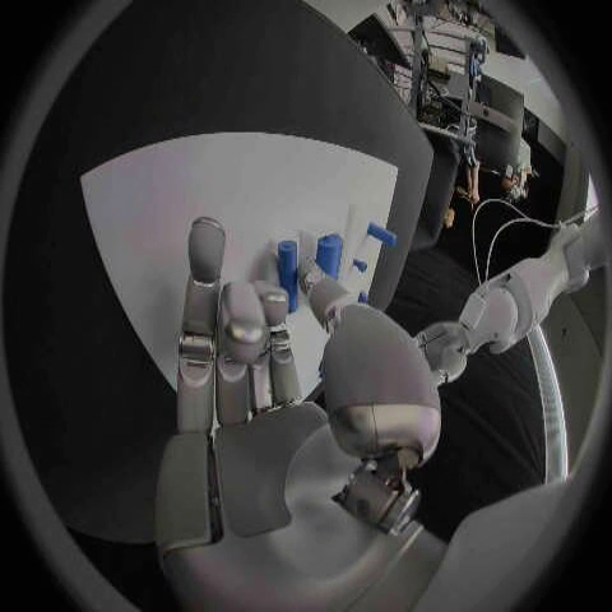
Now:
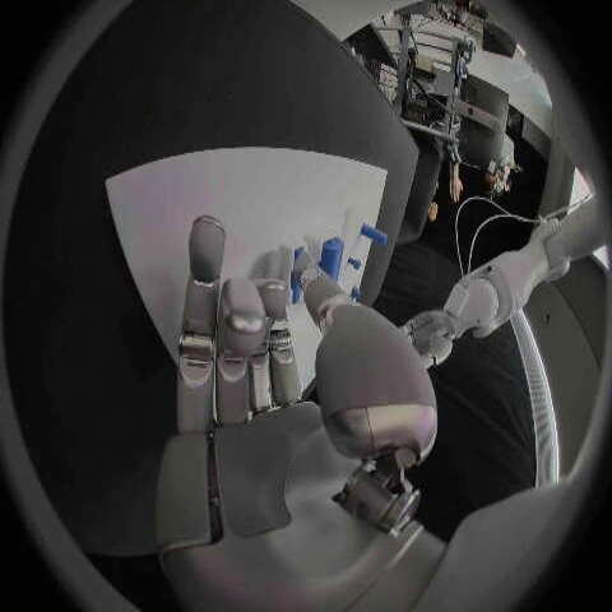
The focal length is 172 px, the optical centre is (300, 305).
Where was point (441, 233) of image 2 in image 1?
[459, 242]
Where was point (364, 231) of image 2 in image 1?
[371, 231]
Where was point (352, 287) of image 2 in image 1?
[360, 292]
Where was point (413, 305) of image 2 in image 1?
[427, 314]
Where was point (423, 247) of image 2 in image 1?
[440, 255]
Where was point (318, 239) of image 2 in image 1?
[313, 234]
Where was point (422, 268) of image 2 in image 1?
[437, 276]
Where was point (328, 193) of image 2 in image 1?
[326, 185]
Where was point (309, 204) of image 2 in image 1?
[302, 196]
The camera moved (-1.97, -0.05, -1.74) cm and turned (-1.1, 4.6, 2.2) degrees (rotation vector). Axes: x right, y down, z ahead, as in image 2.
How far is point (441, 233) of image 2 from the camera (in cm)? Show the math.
Same point in image 1: (459, 242)
Lens distortion: too large to triangulate
Estimated depth ~ 238.4 cm
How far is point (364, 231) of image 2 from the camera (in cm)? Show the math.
Same point in image 1: (371, 231)
Lens distortion: too large to triangulate
Estimated depth ~ 25.1 cm
